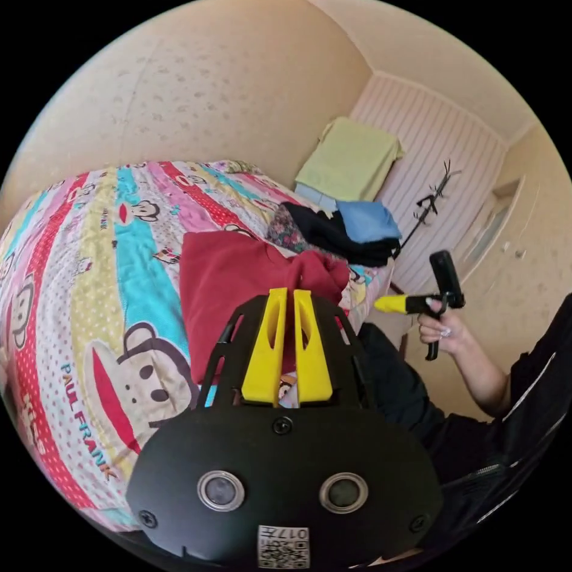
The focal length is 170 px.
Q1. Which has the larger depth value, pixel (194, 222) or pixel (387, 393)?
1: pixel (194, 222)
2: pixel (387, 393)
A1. 1

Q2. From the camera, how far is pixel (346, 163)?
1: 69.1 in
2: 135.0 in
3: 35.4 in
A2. 1

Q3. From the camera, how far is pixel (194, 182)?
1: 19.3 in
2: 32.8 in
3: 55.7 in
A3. 2

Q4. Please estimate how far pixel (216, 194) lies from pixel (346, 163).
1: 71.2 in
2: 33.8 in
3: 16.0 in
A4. 1

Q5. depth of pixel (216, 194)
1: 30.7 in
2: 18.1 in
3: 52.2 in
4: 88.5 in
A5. 1

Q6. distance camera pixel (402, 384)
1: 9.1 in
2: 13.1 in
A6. 2

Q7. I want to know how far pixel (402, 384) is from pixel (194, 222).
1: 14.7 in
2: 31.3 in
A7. 2

